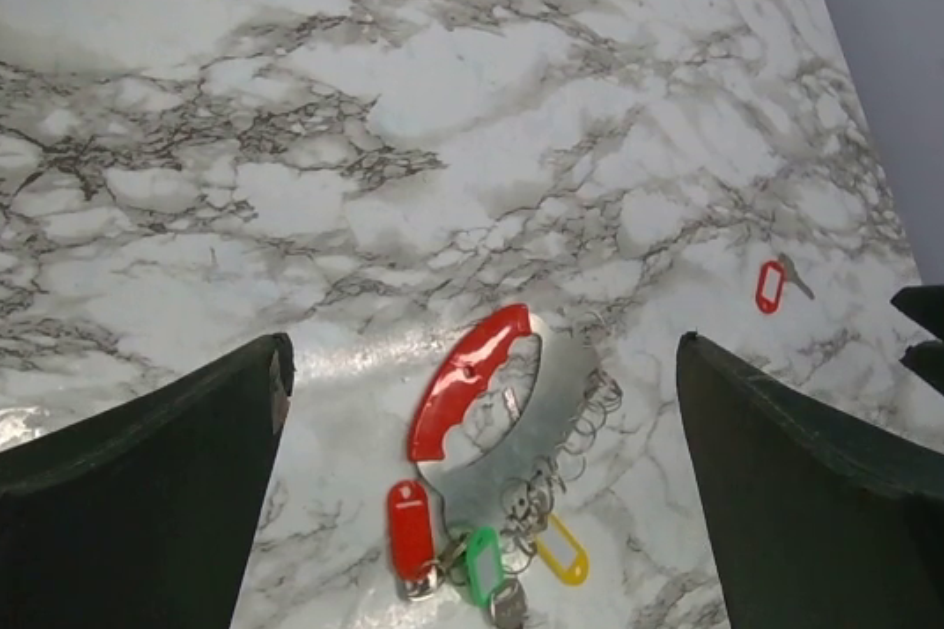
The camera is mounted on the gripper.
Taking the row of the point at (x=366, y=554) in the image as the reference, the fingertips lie above it.
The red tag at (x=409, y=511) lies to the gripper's left.
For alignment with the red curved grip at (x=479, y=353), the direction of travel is left.
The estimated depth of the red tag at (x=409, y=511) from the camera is 35.1cm.
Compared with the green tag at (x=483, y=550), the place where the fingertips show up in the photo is higher.
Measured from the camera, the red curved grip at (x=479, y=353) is 39.9cm away.
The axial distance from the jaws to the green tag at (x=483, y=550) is 3.3cm.
